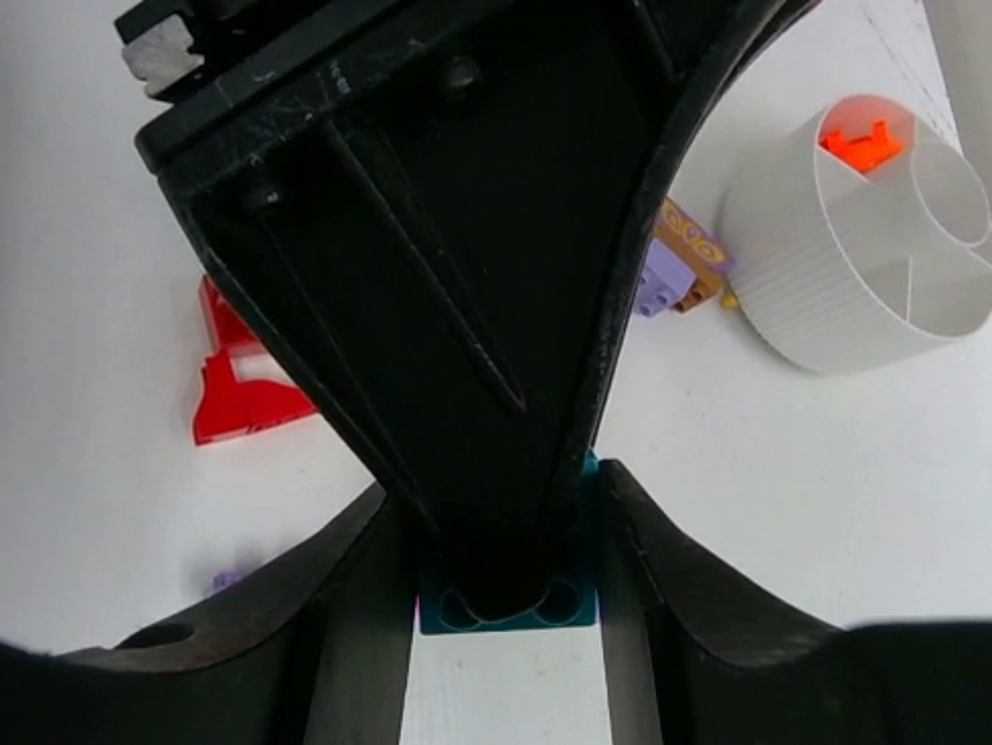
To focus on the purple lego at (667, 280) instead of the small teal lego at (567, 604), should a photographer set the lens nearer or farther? Farther.
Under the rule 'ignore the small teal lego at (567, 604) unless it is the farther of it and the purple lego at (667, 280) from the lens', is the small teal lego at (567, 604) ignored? Yes.
